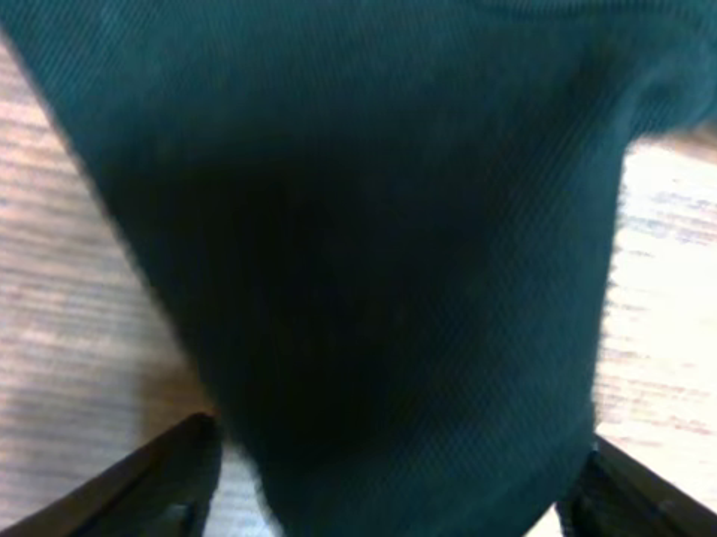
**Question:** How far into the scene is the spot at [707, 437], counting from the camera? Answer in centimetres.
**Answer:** About 10.8 cm.

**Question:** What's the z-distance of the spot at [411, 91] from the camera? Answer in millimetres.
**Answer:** About 85 mm.

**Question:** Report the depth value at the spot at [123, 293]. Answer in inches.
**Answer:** About 3.8 in.

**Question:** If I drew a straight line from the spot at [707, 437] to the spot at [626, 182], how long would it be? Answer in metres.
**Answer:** About 0.064 m.

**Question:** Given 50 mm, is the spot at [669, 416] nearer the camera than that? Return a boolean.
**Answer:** False

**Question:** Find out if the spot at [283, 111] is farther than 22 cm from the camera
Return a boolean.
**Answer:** False

